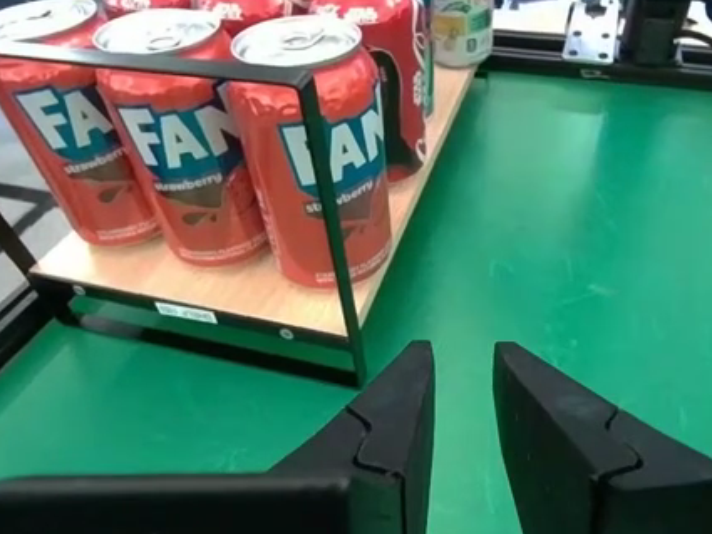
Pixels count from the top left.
How do the surface at 634,111 and the surface at 146,350 compare, which is closer to the camera?
The surface at 146,350.
Relative to the camera, is the surface at 682,67 nearer than the surface at 625,211? Answer yes or no.
No.
How far is the surface at 297,220 from me, looking through this camera? (in centimeters)
25.7 cm.
how far between the surface at 682,67 and the surface at 4,139
(in centimeters)
238.8 cm.
From where this photo was taken, how far away is the surface at 4,139? (in centimeters)
220.4 cm.
What's the range from the camera to the surface at 669,91? (in centimeters)
52.0 cm.
